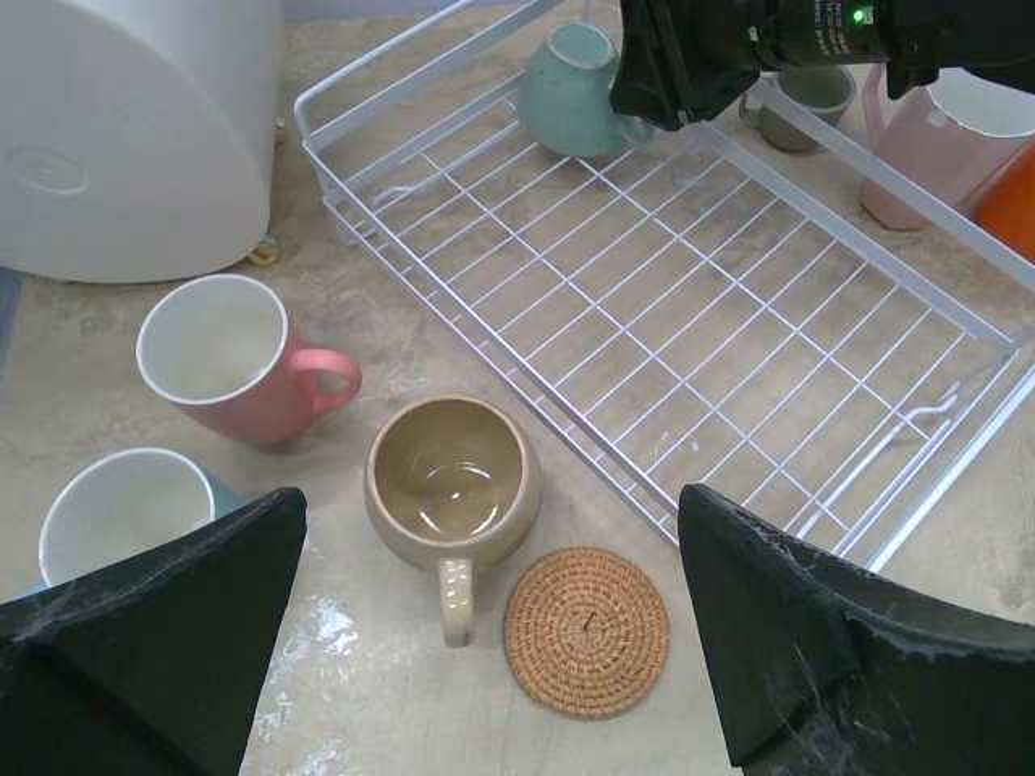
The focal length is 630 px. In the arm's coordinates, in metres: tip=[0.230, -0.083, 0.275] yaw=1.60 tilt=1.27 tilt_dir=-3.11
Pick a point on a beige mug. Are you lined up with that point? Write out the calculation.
Beige mug: at (455, 477)
Where the gripper would land, going straight down: (510, 614)
Gap right in the picture ≈ -0.035 m
Gap up in the picture ≈ 0.079 m
Picture right, in the arm's axes = (cos(yaw), sin(yaw)) = (cos(1.60), sin(1.60)) = (-0.029, 1.000)
Picture up, in the arm's axes = (-sin(yaw), cos(yaw)) = (-1.000, -0.029)
Move = gap right × picture right + gap up × picture up = -0.035 × (-0.029, 1.000) + 0.079 × (-1.000, -0.029) = (-0.078, -0.037) m
New position = tip + move = (0.230, -0.083) + (-0.078, -0.037) = (0.152, -0.120) m
Distance to move = √((-0.078)² + (-0.037)²) = 0.086 m
Lined up (within 0.02 m)? 0.086 ≥ 0.02, so no
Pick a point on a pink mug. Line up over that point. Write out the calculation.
Pink mug: at (220, 351)
Where the gripper would land, going straight down: (510, 614)
Gap right in the picture ≈ -0.180 m
Gap up in the picture ≈ 0.148 m
Picture right, in the arm's axes = (cos(yaw), sin(yaw)) = (cos(1.60), sin(1.60)) = (-0.029, 1.000)
Picture up, in the arm's axes = (-sin(yaw), cos(yaw)) = (-1.000, -0.029)
Move = gap right × picture right + gap up × picture up = -0.180 × (-0.029, 1.000) + 0.148 × (-1.000, -0.029) = (-0.143, -0.184) m
New position = tip + move = (0.230, -0.083) + (-0.143, -0.184) = (0.087, -0.267) m
Distance to move = √((-0.143)² + (-0.184)²) = 0.233 m
Lined up to begin with (within 0.02 m)? 0.233 ≥ 0.02, so no
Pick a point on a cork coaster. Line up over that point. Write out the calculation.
Cork coaster: at (587, 618)
Where the gripper would land, going straight down: (510, 614)
Gap right in the picture ≈ 0.047 m
Gap up in the picture ≈ -0.002 m
Picture right, in the arm's axes = (cos(yaw), sin(yaw)) = (cos(1.60), sin(1.60)) = (-0.029, 1.000)
Picture up, in the arm's axes = (-sin(yaw), cos(yaw)) = (-1.000, -0.029)
Move = gap right × picture right + gap up × picture up = 0.047 × (-0.029, 1.000) + (-0.002) × (-1.000, -0.029) = (0.001, 0.047) m
New position = tip + move = (0.230, -0.083) + (0.001, 0.047) = (0.231, -0.036) m
Distance to move = √(0.001² + 0.047²) = 0.047 m
Lined up to begin with (within 0.02 m)? 0.047 ≥ 0.02, so no
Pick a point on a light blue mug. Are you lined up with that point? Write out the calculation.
Light blue mug: at (566, 112)
Where the gripper would land, going straight down: (510, 614)
Gap right in the picture ≈ 0.041 m
Gap up in the picture ≈ 0.335 m
Picture right, in the arm's axes = (cos(yaw), sin(yaw)) = (cos(1.60), sin(1.60)) = (-0.029, 1.000)
Picture up, in the arm's axes = (-sin(yaw), cos(yaw)) = (-1.000, -0.029)
Move = gap right × picture right + gap up × picture up = 0.041 × (-0.029, 1.000) + 0.335 × (-1.000, -0.029) = (-0.336, 0.031) m
New position = tip + move = (0.230, -0.083) + (-0.336, 0.031) = (-0.106, -0.052) m
Distance to move = √((-0.336)² + 0.031²) = 0.337 m
Lined up (within 0.02 m)? 0.337 ≥ 0.02, so no
